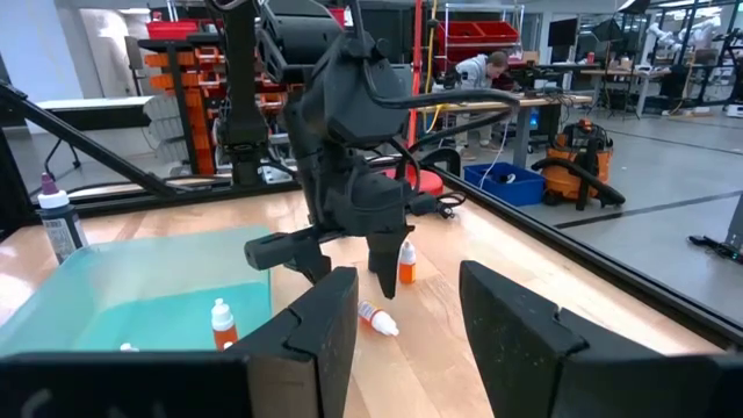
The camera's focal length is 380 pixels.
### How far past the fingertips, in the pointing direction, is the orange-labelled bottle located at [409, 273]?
Around 271 mm

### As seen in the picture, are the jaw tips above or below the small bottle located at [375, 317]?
Above

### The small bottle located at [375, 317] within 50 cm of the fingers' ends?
Yes

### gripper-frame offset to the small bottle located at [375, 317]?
9 mm left, 158 mm down, 195 mm forward

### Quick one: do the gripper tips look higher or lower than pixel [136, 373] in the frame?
Higher

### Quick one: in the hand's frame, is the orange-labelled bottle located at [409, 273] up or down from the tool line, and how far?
155 mm down

